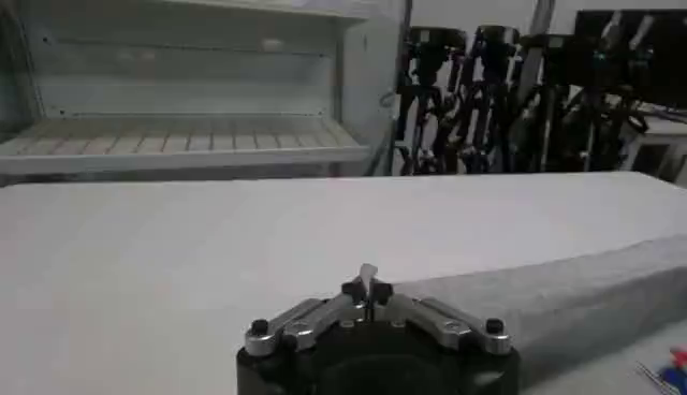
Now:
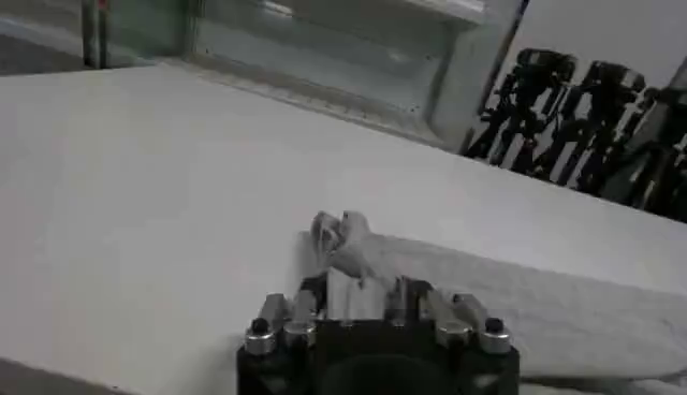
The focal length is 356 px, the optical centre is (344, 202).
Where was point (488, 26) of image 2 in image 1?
[377, 18]
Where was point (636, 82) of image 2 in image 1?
[514, 37]
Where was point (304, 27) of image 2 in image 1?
[173, 55]
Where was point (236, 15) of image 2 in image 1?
[84, 60]
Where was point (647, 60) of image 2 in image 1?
[509, 7]
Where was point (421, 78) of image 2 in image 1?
[318, 78]
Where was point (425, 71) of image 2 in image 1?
[320, 70]
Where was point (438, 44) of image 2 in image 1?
[325, 40]
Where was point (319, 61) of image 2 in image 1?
[204, 89]
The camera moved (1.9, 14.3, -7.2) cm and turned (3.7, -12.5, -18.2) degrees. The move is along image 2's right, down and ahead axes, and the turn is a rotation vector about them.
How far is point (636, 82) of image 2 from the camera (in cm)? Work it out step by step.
Match in image 1: (514, 37)
Lens distortion: small
Without the rotation = (514, 37) rotated by (-3.7, 12.5, 18.2) degrees = (664, 122)
Parallax in y = 122 - 82 = 40 px
Pixels from centre = 122 - 202 = -80 px
Depth = (focal length * move down - pixels from centre * move ahead) / parallax = (356 * 14.3 - (-80) * (-7.2)) / 40 = (5090.8 - 576) / 40 = 4514.8 / 40 = 112.9 cm
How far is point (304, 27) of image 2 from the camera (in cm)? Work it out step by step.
Match in image 1: (173, 55)
Lens distortion: small
Without the rotation = (173, 55) rotated by (-3.7, 12.5, 18.2) degrees = (308, 59)
Parallax in y = 59 - 27 = 32 px
Pixels from centre = 59 - 202 = -143 px
Depth = (focal length * move down - pixels from centre * move ahead) / parallax = (356 * 14.3 - (-143) * (-7.2)) / 32 = (5090.8 - 1029.6) / 32 = 4061.2 / 32 = 126.9 cm
